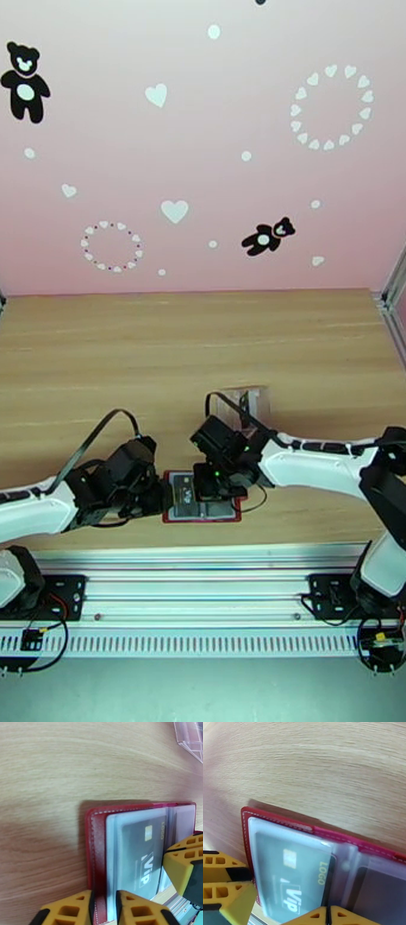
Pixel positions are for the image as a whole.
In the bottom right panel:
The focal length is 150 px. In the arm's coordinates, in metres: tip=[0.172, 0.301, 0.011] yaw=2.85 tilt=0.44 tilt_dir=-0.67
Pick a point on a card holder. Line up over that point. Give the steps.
Card holder: pixel (394, 855)
Where the gripper would land: (335, 904)
Offset right in the picture ≈ 0.032 m
Offset up in the picture ≈ 0.044 m
Picture right, in the arm's axes = (cos(yaw), sin(yaw)) = (cos(2.85), sin(2.85)) = (-0.958, 0.287)
Picture up, in the arm's axes = (-sin(yaw), cos(yaw)) = (-0.287, -0.958)
Move = offset right × picture right + offset up × picture up = 0.032 × (-0.958, 0.287) + 0.044 × (-0.287, -0.958) = (-0.043, -0.033) m
New position = tip + move = (0.172, 0.301) + (-0.043, -0.033) = (0.129, 0.268) m
Distance to move = √((-0.043)² + (-0.033)²) = 0.054 m
Lined up already (within 0.02 m)? 0.054 ≥ 0.02, so no
